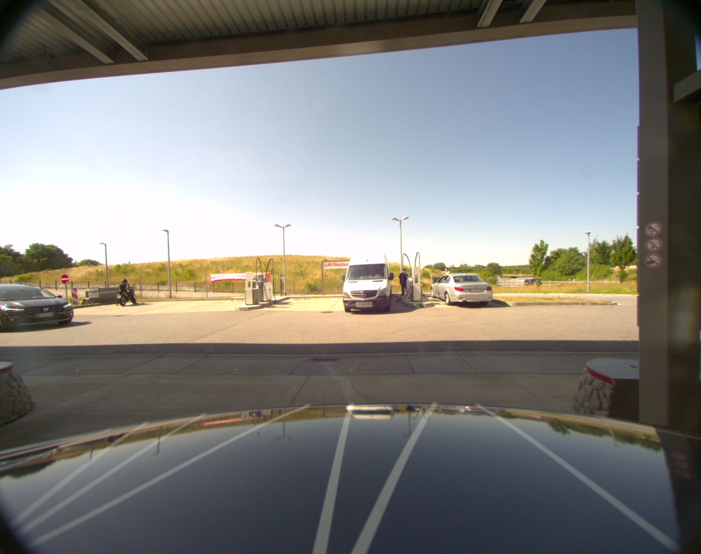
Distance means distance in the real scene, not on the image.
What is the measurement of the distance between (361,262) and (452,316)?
450 centimetres

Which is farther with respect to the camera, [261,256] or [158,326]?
[261,256]

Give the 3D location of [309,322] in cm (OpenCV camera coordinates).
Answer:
(-160, 161, 920)

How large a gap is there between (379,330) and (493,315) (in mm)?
4873

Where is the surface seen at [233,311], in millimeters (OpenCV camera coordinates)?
(-5836, 1554, 12125)

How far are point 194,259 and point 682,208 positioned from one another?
64389mm

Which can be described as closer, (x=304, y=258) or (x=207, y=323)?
(x=207, y=323)

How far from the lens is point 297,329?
26.4 ft

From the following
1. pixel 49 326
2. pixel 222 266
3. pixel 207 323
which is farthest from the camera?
pixel 222 266

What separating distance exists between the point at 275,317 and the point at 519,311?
10147mm

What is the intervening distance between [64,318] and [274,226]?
35.4 feet

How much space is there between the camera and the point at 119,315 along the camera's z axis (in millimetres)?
12578

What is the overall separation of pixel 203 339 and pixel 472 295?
33.0 ft

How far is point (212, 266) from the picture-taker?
46.6m

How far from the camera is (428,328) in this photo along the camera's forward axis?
7.46m

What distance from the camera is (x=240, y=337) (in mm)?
6984

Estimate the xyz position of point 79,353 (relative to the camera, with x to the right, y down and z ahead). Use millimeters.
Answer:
(-6635, 1797, 5998)

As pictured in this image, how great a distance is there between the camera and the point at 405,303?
11.9 meters

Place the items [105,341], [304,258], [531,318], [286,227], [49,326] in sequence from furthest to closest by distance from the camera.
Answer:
[304,258] → [286,227] → [49,326] → [531,318] → [105,341]

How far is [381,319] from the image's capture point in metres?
9.22

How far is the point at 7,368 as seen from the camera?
204 inches

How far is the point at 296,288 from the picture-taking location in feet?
120

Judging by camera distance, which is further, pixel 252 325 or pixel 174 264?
pixel 174 264
